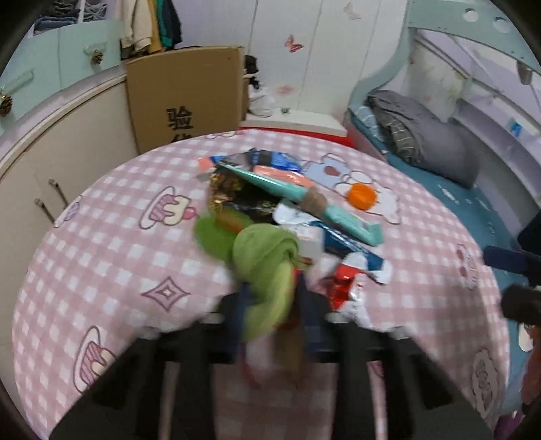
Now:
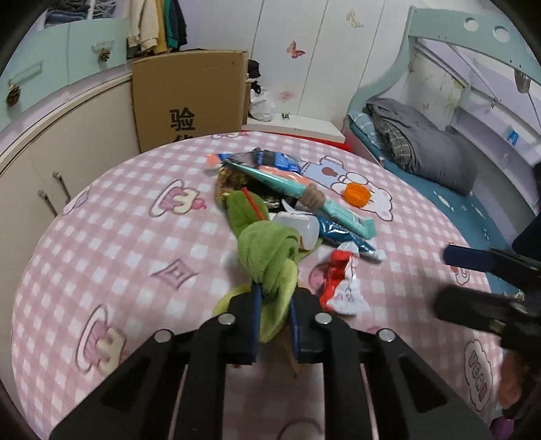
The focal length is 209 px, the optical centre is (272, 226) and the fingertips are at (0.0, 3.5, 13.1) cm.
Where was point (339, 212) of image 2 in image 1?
[343, 218]
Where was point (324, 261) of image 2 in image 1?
[329, 274]
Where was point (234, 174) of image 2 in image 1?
[227, 180]
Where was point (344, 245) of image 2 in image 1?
[349, 259]
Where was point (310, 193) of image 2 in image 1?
[311, 198]
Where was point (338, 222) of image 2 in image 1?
[341, 229]
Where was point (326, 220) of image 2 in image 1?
[329, 227]
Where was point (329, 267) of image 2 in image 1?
[333, 283]
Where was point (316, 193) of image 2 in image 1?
[318, 197]
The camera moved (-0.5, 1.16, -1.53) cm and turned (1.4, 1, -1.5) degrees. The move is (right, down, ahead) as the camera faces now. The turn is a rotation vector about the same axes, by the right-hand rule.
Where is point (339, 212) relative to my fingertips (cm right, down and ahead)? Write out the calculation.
In image 1: (343, 218)
Lens distortion: small
Without the rotation = (343, 218) rotated by (-1.4, -1, 1.5) degrees = (339, 225)
Parallax in y = 225 − 212 = 13 px
Pixels from centre = 225 − 226 = -1 px
Depth = (focal length × move down − pixels from centre × move ahead) ÷ parallax = (209 × 1.16 − (-1) × (-1.53)) ÷ 13 = (242.44 − 1.53) ÷ 13 = 240.91 ÷ 13 = 18.5 cm
Right of the camera ≈ 6.2 cm
Down from the camera ≈ -1.3 cm
Offset = (right, down, depth) − fingertips = (6.2, -1.3, 18.5) − (0.0, 3.5, 13.1) = (6.2, -4.8, 5.4) cm
Between the fingers? no
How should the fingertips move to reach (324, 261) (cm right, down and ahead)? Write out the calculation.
In image 1: (329, 274)
Lens distortion: small
Without the rotation = (329, 274) rotated by (-1.4, -1, 1.5) degrees = (324, 281)
Parallax in y = 281 − 261 = 20 px
Pixels from centre = 281 − 226 = 55 px
Depth = (focal length × move down − pixels from centre × move ahead) ÷ parallax = (209 × 1.16 − 55 × (-1.53)) ÷ 20 = (242.44 − (-84.15)) ÷ 20 = 326.59 ÷ 20 = 16.3 cm
Right of the camera ≈ 4.2 cm
Down from the camera ≈ 2.8 cm
Offset = (right, down, depth) − fingertips = (4.2, 2.8, 16.3) − (0.0, 3.5, 13.1) = (4.2, -0.7, 3.2) cm
Between the fingers? no
